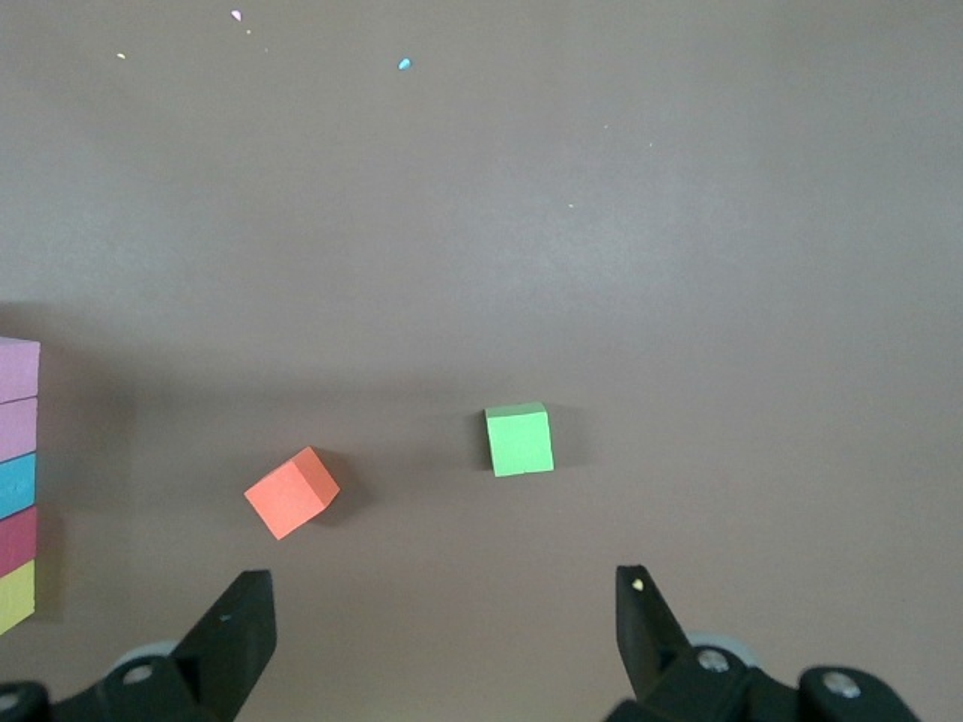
Is the green cube at a distance of less than 17 centimetres from the tips of the gripper fingers? Format: JSON Answer: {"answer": false}
